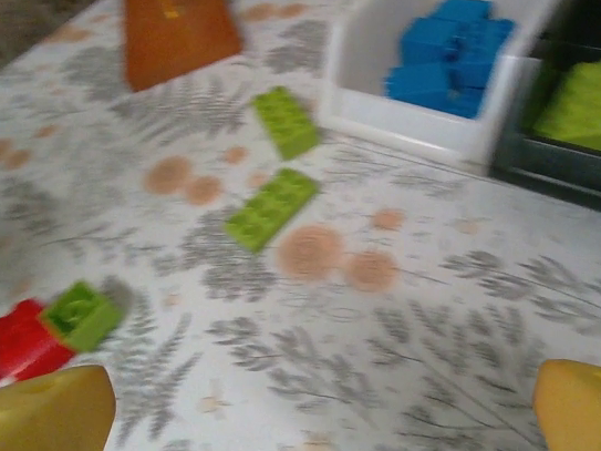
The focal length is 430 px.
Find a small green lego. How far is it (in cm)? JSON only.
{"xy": [265, 214], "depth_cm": 28.5}
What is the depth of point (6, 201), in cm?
37.2
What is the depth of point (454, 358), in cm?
21.7
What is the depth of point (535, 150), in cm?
23.0
